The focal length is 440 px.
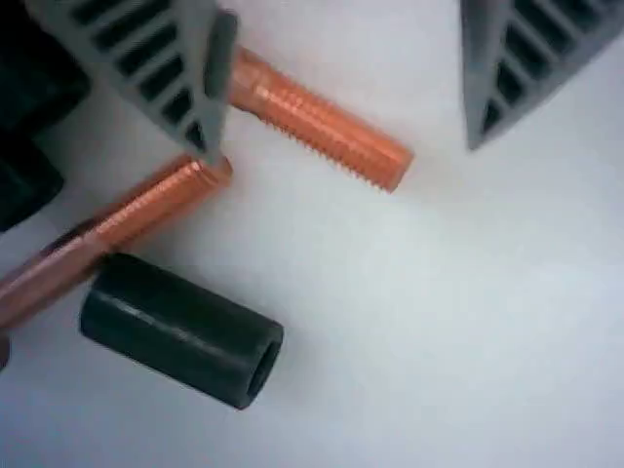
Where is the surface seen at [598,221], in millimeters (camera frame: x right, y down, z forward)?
(108, -5, 167)

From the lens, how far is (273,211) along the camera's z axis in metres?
0.157

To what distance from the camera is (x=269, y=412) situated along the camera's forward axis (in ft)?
0.518

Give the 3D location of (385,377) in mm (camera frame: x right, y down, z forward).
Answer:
(28, 54, 165)

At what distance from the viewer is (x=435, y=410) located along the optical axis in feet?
0.545

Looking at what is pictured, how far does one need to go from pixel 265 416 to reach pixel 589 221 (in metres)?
0.140

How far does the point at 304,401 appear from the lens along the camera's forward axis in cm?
16.1

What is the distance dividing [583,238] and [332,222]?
0.316ft

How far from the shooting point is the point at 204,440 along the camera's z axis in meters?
0.152

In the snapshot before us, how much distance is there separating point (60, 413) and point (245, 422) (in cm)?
6.1

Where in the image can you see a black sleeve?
(180,331)

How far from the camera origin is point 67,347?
152mm

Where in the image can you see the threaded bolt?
[323,126]

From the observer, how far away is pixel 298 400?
16.0cm

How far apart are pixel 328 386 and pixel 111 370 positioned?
3.00 inches

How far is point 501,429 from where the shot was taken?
16.8 centimetres
